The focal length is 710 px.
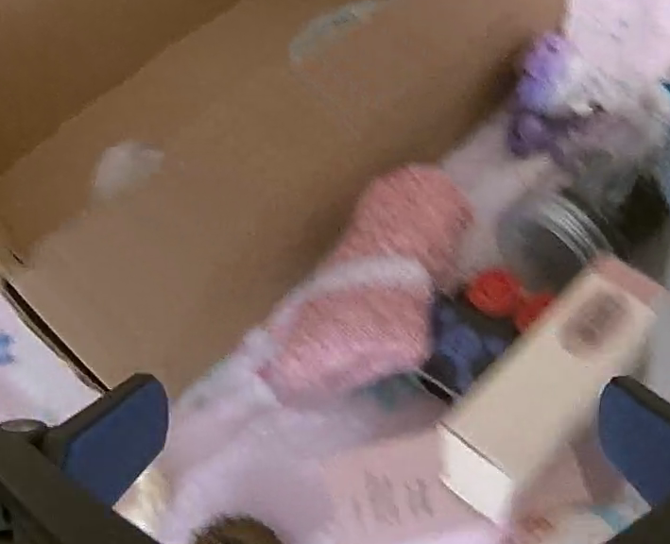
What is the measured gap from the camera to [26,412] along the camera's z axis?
295mm

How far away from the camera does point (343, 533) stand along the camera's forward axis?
0.211 meters

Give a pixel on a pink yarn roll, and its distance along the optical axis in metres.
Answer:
[381,291], 0.233 metres

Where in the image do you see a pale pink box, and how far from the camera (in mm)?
[552,375], 186 mm

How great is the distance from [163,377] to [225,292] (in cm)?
4.3

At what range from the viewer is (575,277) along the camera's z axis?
241mm

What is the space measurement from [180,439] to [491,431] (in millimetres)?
144

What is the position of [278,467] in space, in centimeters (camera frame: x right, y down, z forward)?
(-2.2, 7.4, 26.0)

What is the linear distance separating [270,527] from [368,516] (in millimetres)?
50

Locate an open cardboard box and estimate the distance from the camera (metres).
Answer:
[165, 232], 0.228 metres

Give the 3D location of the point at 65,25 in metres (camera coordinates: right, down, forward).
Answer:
(-0.161, -0.142, 0.375)

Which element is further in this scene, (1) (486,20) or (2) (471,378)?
(1) (486,20)

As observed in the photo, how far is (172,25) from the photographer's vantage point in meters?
0.427

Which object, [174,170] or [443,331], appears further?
[443,331]

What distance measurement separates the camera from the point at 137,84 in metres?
0.419

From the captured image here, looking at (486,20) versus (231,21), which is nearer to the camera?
(486,20)

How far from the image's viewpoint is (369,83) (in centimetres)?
25.5

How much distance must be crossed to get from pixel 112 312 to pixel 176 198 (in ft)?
0.151

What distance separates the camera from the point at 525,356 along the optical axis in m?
0.191

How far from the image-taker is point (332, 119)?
9.94 inches
